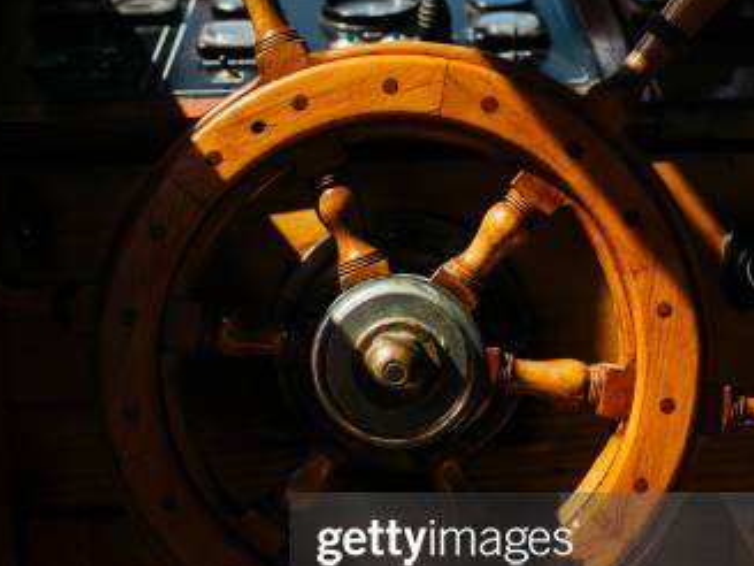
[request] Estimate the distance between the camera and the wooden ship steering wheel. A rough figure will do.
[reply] 1.6 m
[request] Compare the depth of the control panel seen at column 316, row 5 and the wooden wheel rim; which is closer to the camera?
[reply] the wooden wheel rim
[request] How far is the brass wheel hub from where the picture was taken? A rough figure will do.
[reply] 1.5 m
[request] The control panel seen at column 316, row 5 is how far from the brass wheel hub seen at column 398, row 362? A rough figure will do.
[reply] 0.7 m
